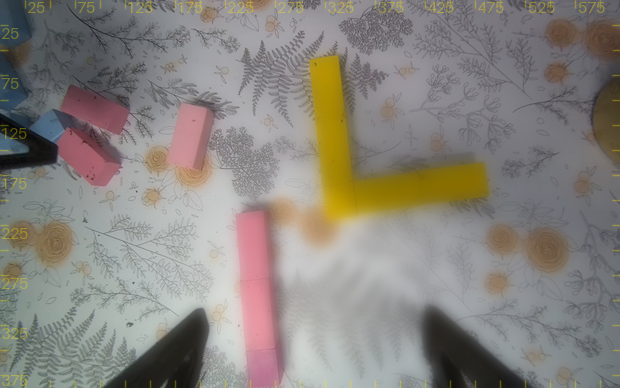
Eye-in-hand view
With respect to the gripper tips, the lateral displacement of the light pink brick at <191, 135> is 0.128m left.
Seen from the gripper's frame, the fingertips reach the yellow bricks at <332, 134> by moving 0.017m right, 0.042m up and 0.154m forward.
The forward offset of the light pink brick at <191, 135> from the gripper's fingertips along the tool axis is 0.163m.
